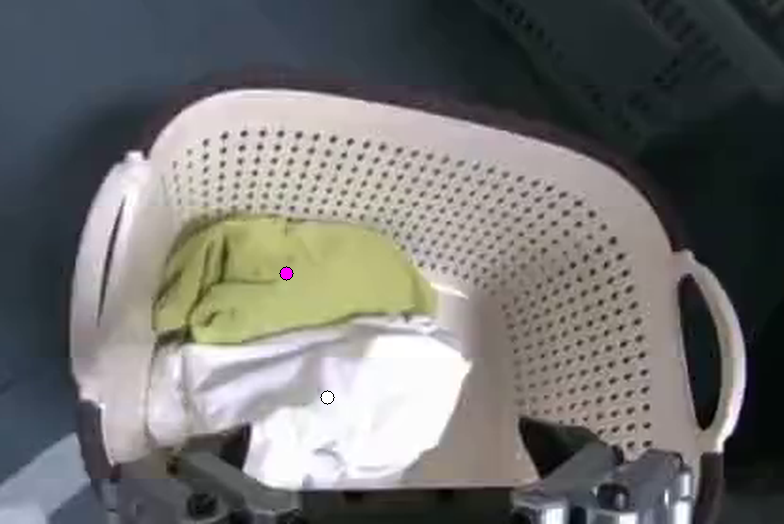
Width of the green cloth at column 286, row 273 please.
3.4 in.
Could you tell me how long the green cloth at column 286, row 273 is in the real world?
8.2 in.
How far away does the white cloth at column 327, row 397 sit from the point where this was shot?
16.1 in.
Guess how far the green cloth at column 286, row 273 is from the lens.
18.0 in.
